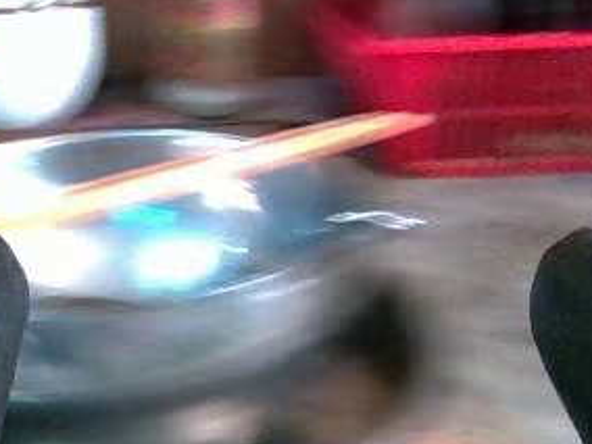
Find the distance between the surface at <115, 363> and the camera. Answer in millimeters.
192 millimeters

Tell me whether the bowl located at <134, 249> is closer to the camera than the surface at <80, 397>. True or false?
False

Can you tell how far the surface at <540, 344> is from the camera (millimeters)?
107 millimeters

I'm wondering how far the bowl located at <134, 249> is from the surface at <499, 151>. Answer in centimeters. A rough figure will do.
30 centimeters

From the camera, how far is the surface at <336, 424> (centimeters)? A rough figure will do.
22 centimeters

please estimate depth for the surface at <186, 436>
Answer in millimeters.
203 millimeters

